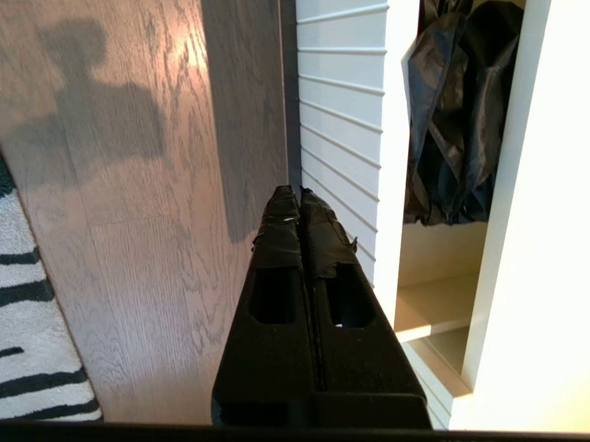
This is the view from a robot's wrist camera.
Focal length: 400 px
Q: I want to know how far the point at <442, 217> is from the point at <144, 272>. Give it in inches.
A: 20.3in.
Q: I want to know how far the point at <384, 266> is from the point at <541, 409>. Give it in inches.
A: 10.7in.
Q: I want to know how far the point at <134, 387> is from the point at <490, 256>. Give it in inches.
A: 28.2in.
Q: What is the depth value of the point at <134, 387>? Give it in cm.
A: 75.8cm.
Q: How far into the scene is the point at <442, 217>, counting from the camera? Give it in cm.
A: 33.9cm.
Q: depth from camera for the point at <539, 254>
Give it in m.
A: 0.305m.
